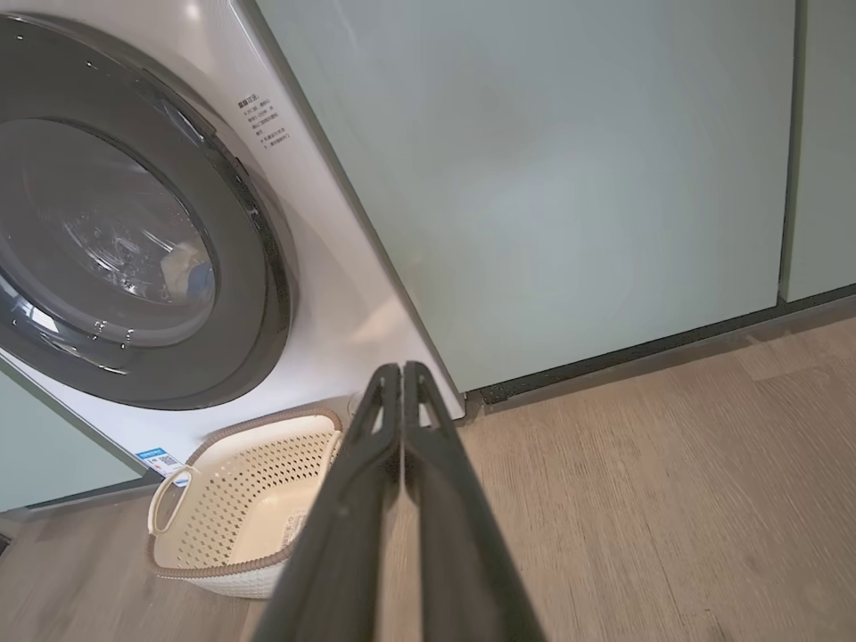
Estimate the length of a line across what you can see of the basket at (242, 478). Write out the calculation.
Actual size ≈ 23.8 cm
Endpoints: (196, 584), (270, 416)
Size in the image = √((270 − 196)² + (584 − 416)²) = 184 px
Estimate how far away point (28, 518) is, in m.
1.120
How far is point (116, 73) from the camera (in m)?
0.355
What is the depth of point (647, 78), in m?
0.373
